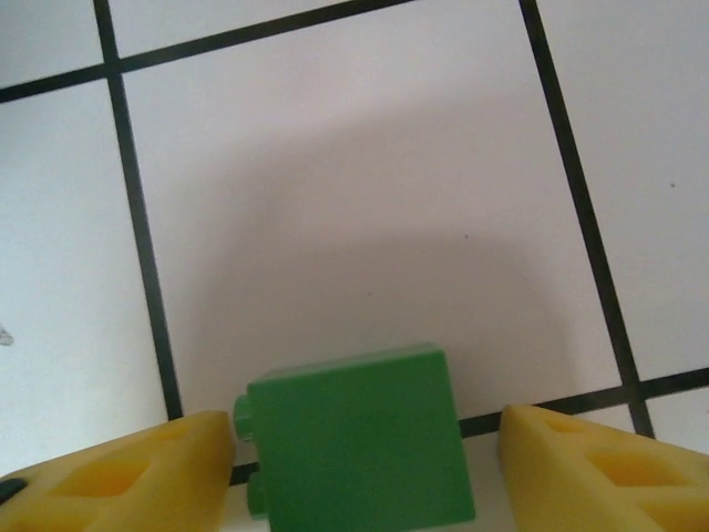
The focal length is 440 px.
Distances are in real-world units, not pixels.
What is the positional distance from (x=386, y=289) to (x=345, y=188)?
0.025 meters

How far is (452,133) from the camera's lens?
0.327 ft

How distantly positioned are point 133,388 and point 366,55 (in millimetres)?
94

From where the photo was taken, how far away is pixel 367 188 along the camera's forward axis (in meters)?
0.100

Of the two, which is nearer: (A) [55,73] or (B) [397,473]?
(B) [397,473]

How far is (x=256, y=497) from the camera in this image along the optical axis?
94mm

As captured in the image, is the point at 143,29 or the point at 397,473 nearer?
the point at 397,473

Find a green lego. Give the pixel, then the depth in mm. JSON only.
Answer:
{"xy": [355, 443], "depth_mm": 81}

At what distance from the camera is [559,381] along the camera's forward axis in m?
0.094

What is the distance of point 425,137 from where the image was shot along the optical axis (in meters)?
0.100

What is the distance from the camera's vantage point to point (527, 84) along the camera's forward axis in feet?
0.327

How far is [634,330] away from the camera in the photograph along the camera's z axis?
9.4 centimetres

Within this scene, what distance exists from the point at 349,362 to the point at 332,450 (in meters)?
0.016

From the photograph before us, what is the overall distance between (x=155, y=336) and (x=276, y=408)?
1.49 inches

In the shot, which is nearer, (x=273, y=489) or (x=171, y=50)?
(x=273, y=489)

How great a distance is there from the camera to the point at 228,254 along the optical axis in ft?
0.330

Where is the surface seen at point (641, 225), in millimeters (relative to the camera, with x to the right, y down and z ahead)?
(64, -10, 96)

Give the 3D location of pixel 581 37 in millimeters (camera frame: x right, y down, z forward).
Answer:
(52, -54, 100)
